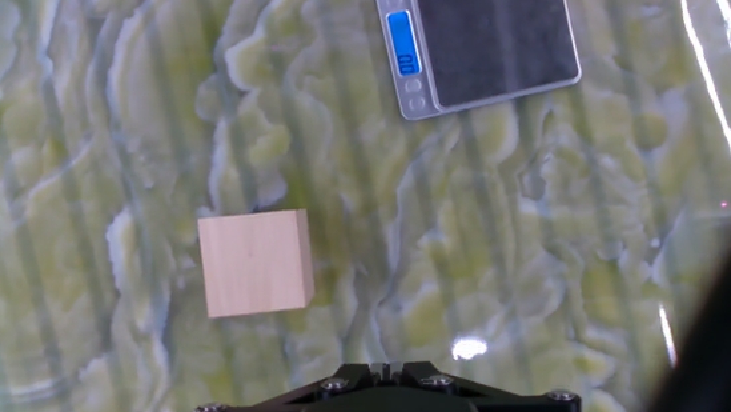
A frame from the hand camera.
distance from camera to the point at (452, 19) = 41cm.
viewer distance to the point at (653, 254) = 42cm.
the point at (341, 186) camera distance = 43cm.
the point at (341, 186) → the point at (33, 338) length = 24cm.
the point at (192, 299) observed depth = 43cm.
camera range to the point at (677, 192) = 42cm.
